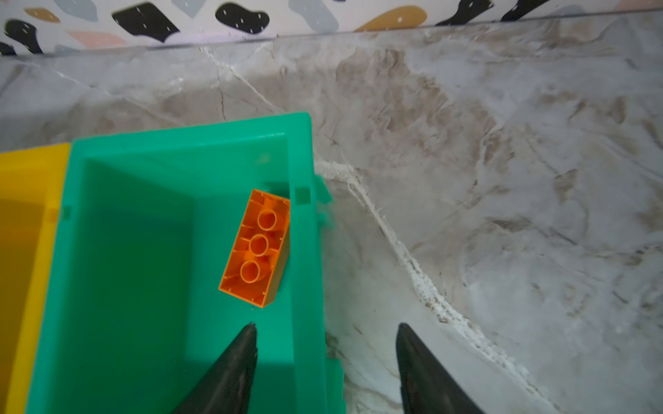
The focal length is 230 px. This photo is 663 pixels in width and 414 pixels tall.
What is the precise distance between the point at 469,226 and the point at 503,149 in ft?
0.19

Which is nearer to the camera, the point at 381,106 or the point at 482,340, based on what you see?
the point at 482,340

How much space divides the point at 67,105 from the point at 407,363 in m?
0.35

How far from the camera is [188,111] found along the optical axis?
0.21 metres

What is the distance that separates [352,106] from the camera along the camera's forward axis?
18.3 centimetres

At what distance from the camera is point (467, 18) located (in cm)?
19.6

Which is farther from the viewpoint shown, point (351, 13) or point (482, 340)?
point (351, 13)

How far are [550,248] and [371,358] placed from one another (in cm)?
13.0

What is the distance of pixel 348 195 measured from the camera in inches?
6.71

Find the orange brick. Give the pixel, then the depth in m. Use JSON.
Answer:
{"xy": [256, 247], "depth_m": 0.148}

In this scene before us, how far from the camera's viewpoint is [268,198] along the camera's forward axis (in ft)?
0.52

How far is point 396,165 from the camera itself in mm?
169

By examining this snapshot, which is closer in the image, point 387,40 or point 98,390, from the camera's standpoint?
point 98,390

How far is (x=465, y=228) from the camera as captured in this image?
0.509 ft

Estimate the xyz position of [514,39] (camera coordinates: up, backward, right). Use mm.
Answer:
(116, -173, 141)

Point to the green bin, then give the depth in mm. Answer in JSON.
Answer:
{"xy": [179, 138], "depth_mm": 108}

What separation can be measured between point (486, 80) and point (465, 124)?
1.40 inches

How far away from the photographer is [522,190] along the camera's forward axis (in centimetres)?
15.4

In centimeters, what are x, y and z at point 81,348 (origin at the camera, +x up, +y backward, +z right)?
(-6.1, -10.6, -11.2)

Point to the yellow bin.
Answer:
(21, 179)
